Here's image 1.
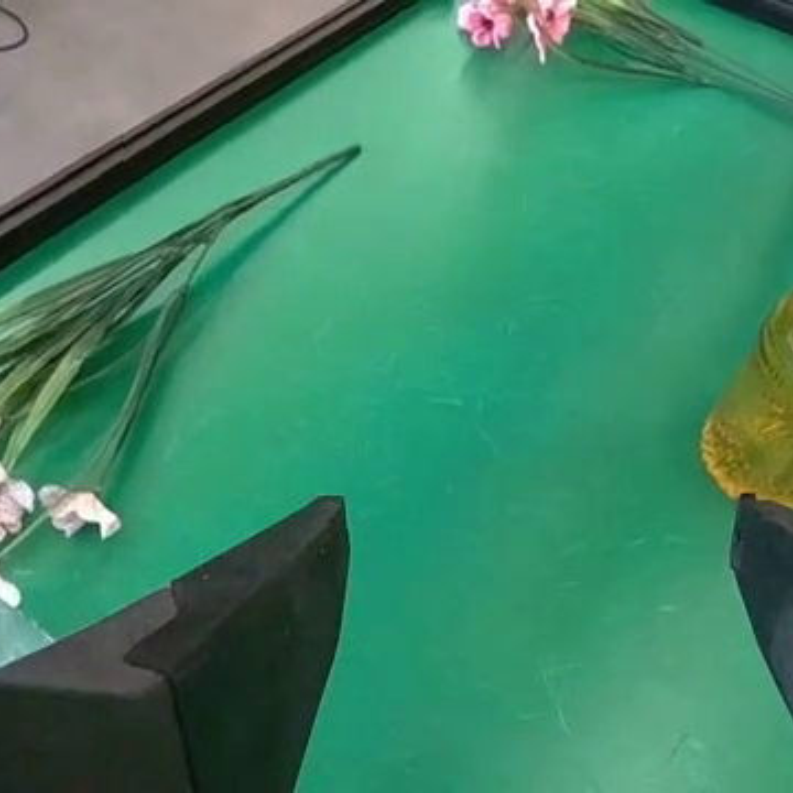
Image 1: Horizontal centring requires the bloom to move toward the right.
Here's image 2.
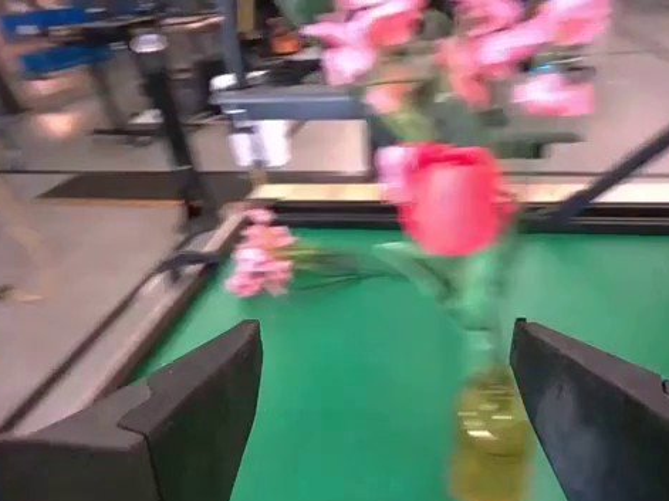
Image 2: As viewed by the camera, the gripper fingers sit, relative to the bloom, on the left.
